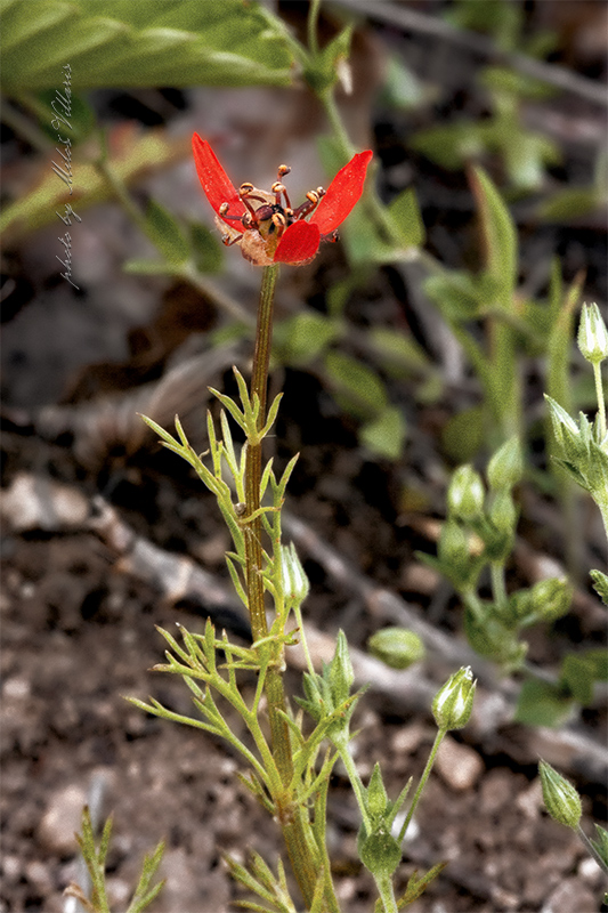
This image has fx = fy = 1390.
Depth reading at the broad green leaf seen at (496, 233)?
I'd estimate 9.7 in.
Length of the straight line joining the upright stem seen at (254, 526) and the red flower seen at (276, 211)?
~1.5 in
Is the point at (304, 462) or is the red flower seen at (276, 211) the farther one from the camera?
I'd go with the point at (304, 462).
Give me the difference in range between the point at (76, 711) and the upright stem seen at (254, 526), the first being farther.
It's 2.4 in farther away.
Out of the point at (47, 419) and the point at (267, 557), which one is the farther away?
The farther one is the point at (47, 419).
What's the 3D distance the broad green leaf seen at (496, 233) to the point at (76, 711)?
Around 4.3 in.
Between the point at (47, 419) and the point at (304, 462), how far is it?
My estimate is 2.0 in.
